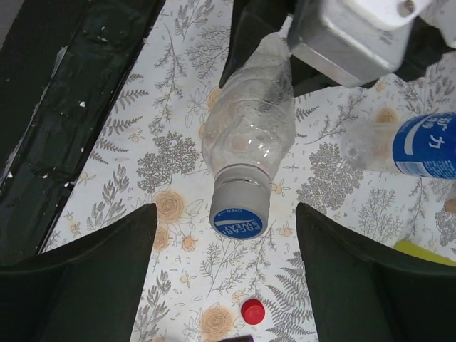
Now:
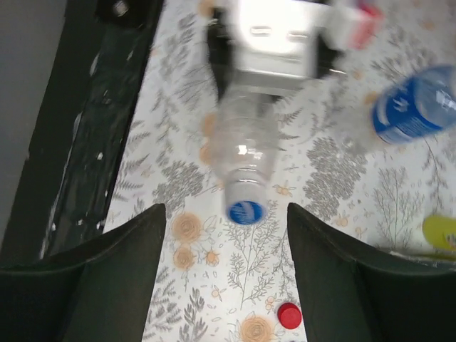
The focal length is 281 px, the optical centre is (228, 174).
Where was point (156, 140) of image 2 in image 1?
[154, 102]
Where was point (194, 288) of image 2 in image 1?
[163, 271]
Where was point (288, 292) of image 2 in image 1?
[257, 289]
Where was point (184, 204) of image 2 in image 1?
[170, 181]
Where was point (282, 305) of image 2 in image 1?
[248, 300]
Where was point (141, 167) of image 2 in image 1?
[130, 129]
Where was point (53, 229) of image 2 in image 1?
[9, 177]
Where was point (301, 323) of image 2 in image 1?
[263, 319]
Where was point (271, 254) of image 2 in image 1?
[249, 249]
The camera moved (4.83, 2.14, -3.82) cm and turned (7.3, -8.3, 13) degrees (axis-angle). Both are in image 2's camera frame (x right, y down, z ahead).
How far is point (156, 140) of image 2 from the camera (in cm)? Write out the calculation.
In image 1: (154, 102)
Lens distortion: small
Corrected for the turn = (154, 102) rotated by (-7.3, 8.3, -13) degrees = (187, 153)
Disparity in x = 187 - 156 = 31 px
Pixels from centre = 187 - 228 = -41 px
Depth = (focal length × move right - pixels from centre × move ahead) / disparity = (281 × 4.83 - (-41) × (-3.82)) / 31 = (1357.23 - 156.62) / 31 = 1200.61 / 31 = 38.7 cm
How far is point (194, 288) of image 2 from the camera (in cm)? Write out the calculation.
In image 1: (163, 271)
Lens distortion: small
Corrected for the turn = (163, 271) rotated by (-7.3, 8.3, -13) degrees = (230, 319)
Disparity in x = 230 - 194 = 36 px
Pixels from centre = 230 - 228 = 2 px
Depth = (focal length × move right - pixels from centre × move ahead) / disparity = (281 × 4.83 - 2 × (-3.82)) / 36 = (1357.23 - (-7.64)) / 36 = 1364.87 / 36 = 37.9 cm
